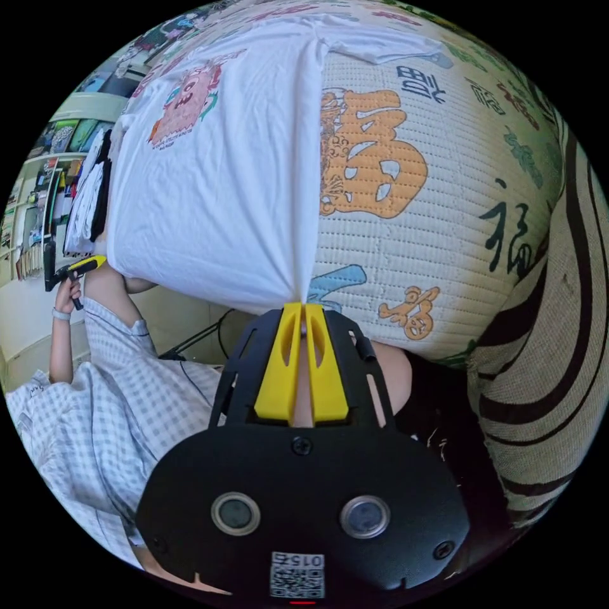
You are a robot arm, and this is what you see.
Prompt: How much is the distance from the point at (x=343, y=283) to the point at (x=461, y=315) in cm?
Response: About 14.0 centimeters apart.

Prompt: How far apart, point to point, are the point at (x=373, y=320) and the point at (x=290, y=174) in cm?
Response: 17.8 centimeters or so.

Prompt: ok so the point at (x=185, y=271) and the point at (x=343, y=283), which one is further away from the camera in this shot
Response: the point at (x=185, y=271)

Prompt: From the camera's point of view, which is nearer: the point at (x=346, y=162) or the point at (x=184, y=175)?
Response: That would be the point at (x=346, y=162).

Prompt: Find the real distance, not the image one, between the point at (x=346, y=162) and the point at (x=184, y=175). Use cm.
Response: Just about 23.6 centimeters.

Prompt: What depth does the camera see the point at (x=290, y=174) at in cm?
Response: Close to 15.7 centimeters.

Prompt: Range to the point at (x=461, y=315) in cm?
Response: Depth: 15.0 centimeters.

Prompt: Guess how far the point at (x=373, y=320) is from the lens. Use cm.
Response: I'd say 17.6 centimeters.

